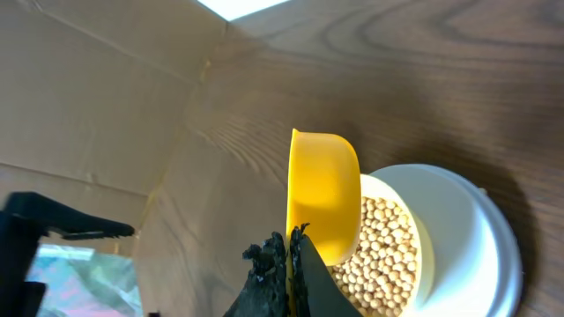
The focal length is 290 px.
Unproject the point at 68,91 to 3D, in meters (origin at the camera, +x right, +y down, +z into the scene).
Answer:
(-0.547, -0.171, 0.735)

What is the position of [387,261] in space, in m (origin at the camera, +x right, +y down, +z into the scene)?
(0.084, 0.081, 0.221)

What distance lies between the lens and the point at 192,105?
2.928 feet

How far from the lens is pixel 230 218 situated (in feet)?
1.684

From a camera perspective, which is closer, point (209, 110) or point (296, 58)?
point (296, 58)

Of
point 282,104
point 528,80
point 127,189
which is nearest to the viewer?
point 528,80

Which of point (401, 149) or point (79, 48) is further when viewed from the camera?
point (79, 48)

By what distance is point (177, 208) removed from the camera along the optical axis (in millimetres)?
723

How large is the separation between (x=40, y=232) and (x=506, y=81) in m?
0.402

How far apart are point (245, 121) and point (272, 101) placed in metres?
0.086

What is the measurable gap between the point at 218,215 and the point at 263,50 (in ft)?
1.187

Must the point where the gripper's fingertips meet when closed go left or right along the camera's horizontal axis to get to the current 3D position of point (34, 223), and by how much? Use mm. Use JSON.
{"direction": "left", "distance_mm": 185}

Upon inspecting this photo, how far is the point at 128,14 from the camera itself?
0.760 metres

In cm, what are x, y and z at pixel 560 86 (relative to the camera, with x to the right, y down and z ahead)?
(21.0, -5.2, 21.2)

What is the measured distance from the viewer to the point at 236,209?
20.01 inches

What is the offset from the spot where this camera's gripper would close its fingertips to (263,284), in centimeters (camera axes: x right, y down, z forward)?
(-0.3, -0.4, -2.7)

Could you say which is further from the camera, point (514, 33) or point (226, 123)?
point (226, 123)

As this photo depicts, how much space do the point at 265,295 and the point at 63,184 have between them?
3.068 ft

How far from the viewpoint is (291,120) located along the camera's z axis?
46.5cm

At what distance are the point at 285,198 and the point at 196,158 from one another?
15.20 inches

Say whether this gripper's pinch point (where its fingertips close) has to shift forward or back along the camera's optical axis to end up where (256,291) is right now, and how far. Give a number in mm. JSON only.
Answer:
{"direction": "back", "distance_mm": 30}

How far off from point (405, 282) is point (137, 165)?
0.844m

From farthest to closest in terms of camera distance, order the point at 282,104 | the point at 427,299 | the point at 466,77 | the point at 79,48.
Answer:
the point at 79,48, the point at 282,104, the point at 466,77, the point at 427,299

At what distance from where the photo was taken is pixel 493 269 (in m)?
0.179

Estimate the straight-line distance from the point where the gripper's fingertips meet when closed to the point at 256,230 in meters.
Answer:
0.359

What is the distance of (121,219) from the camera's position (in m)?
0.885

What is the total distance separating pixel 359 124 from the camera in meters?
0.351
